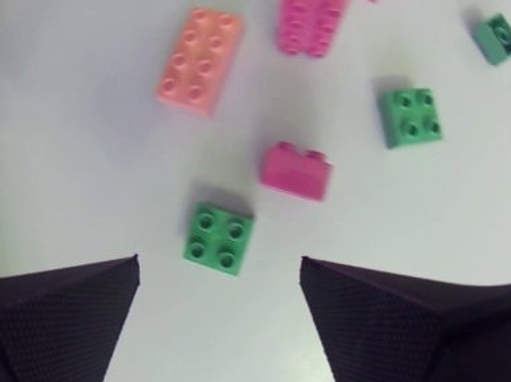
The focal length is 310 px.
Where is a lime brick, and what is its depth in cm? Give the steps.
Location: (218, 236)
Edges: (190, 229), (245, 248)
Span in the image = sqrt((245 - 190)^2 + (248 - 229)^2) = 58 px
True span: about 3.0 cm
Distance from the camera = focal length * true span / span in the image = 310 * 3.0 / 58 = 16.0 cm
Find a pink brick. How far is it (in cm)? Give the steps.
Location: (297, 172)
Edges: (264, 160), (326, 180)
Span in the image = sqrt((326 - 264)^2 + (180 - 160)^2) = 65 px
True span: about 3.1 cm
Distance from the camera = focal length * true span / span in the image = 310 * 3.1 / 65 = 14.8 cm
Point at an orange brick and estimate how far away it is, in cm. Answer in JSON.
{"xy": [195, 73], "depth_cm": 16.2}
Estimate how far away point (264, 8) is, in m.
0.178
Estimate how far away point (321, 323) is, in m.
0.099
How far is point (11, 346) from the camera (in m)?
0.042
